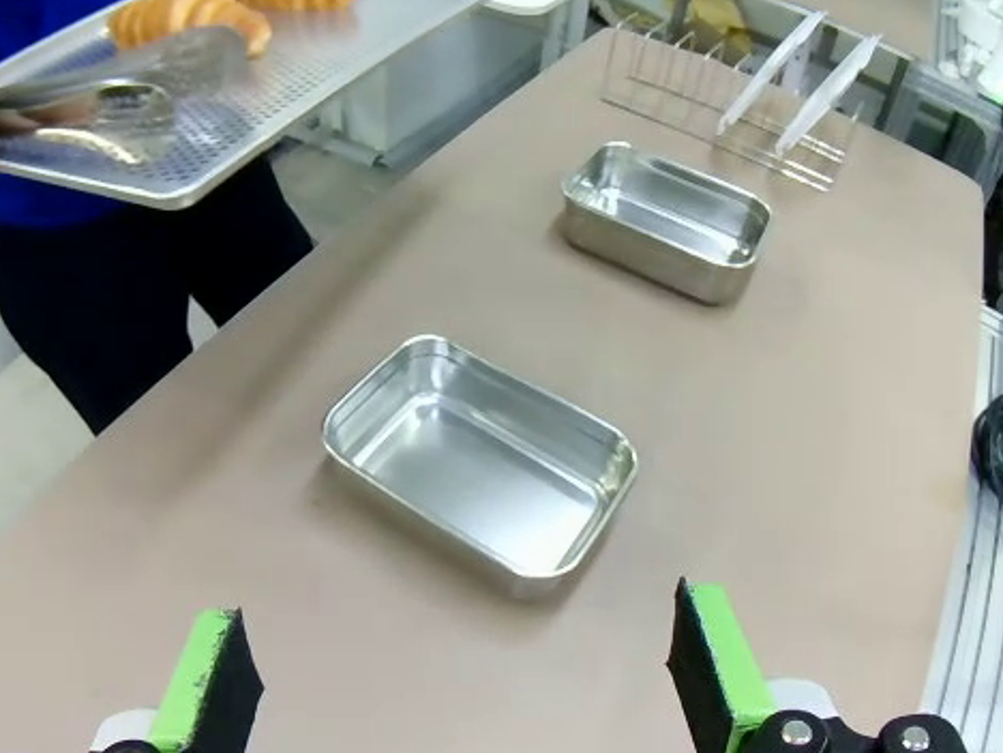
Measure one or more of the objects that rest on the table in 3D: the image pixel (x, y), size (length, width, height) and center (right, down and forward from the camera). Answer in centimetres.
rectangular metal tray: [526, 481]; [18.9, 13.2, 3.7]; [-1.9, 5.8, 52.0] cm

